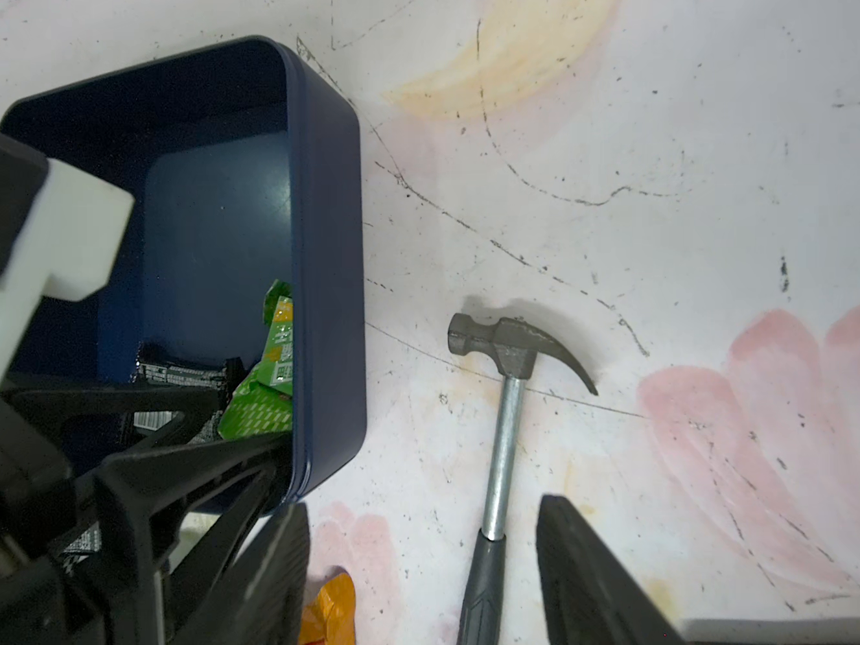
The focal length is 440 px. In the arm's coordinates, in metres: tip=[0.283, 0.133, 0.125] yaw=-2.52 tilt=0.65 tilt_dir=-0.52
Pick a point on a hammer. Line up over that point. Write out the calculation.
Hammer: at (503, 420)
Where the gripper would land: (491, 428)
Error right in the image ≈ 0.005 m
Error up in the image ≈ 0.004 m
Image right, in the arm's axes = (cos(yaw), sin(yaw)) = (cos(-2.52), sin(-2.52)) = (-0.813, -0.582)
Image up, in the arm's axes = (-sin(yaw), cos(yaw)) = (0.582, -0.813)
Move = error right · image right + error up · image up = 0.005 · (-0.813, -0.582) + 0.004 · (0.582, -0.813) = (-0.002, -0.006) m
New position = tip + move = (0.283, 0.133) + (-0.002, -0.006) = (0.281, 0.127) m
Distance to move = √((-0.002)² + (-0.006)²) = 0.006 m
Lined up to begin with (within 0.02 m)? 0.006 < 0.02, so yes
